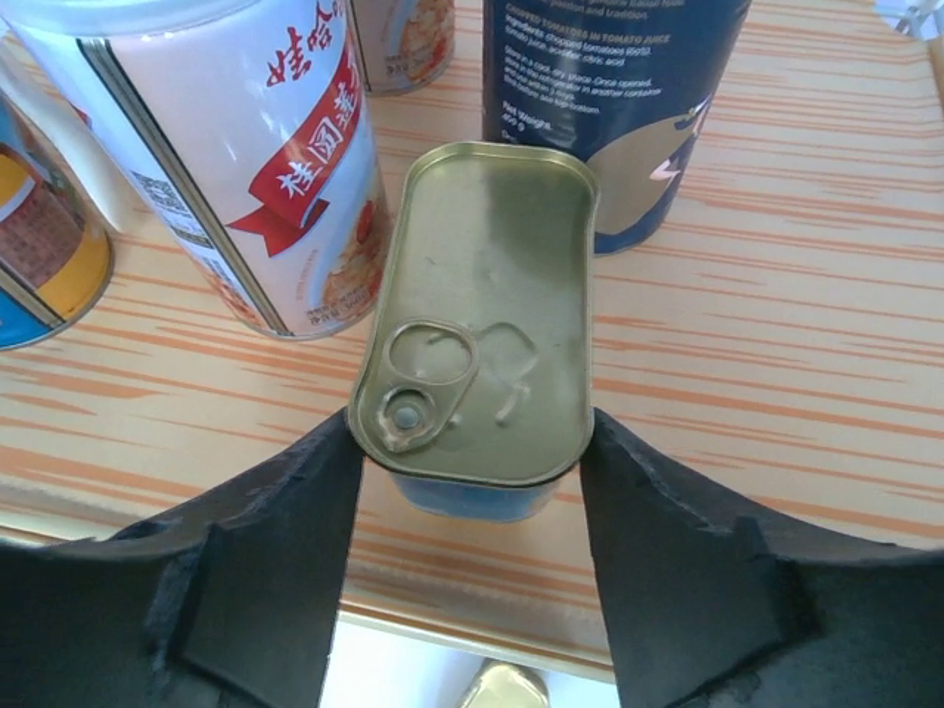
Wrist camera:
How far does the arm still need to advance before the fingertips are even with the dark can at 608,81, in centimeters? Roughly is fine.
6 cm.

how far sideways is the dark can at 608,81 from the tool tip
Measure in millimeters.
36 mm right.

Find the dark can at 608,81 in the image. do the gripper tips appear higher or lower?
Lower.

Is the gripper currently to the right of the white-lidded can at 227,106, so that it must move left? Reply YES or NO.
YES.

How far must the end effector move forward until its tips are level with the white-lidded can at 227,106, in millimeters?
28 mm.

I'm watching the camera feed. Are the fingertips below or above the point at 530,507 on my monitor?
Above.

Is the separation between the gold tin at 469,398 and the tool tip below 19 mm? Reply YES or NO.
NO.

